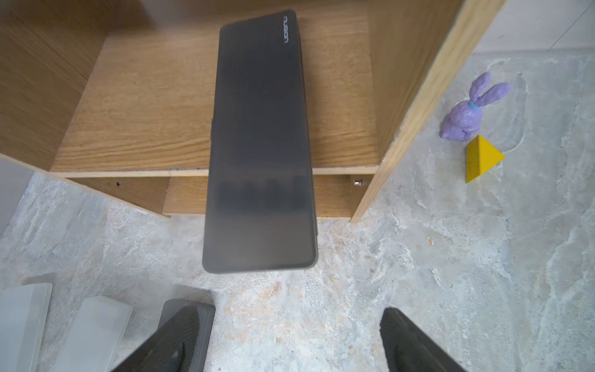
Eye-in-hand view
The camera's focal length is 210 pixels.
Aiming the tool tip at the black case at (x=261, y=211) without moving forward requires 19 mm left and 20 mm up.
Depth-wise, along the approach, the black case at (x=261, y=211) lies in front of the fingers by 50 mm.
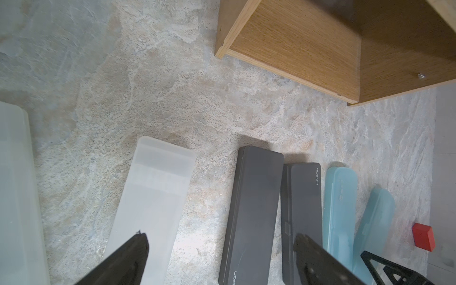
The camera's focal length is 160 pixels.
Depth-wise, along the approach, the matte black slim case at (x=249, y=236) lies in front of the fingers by 81 mm.
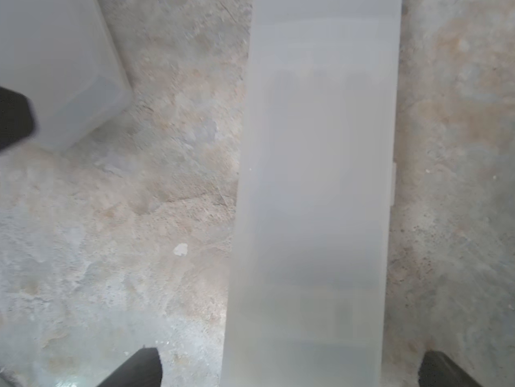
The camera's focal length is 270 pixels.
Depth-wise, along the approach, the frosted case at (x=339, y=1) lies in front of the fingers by 88 mm.
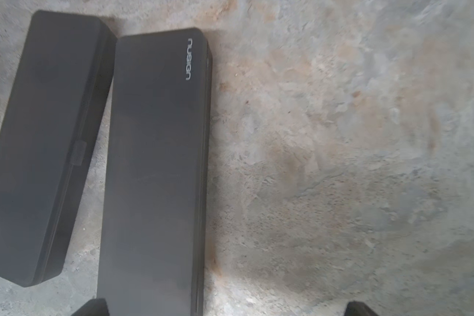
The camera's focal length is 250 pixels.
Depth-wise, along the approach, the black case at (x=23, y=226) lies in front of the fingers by 88 mm.
